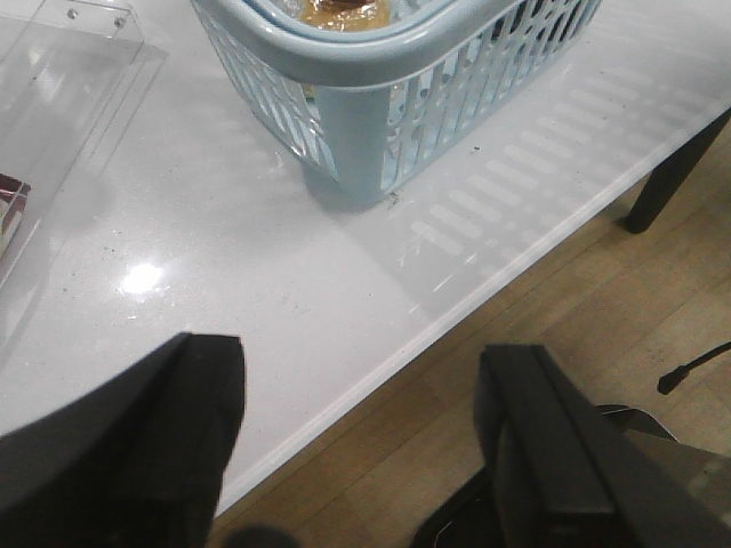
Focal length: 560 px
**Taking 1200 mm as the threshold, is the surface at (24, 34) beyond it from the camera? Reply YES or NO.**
NO

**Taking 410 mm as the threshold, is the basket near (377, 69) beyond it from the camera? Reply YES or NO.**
NO

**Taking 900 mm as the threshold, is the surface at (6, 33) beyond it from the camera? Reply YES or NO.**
NO

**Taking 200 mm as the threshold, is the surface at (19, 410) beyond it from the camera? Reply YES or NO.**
YES

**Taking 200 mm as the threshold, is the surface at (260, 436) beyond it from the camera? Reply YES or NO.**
YES

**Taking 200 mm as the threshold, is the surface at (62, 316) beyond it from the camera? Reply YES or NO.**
YES

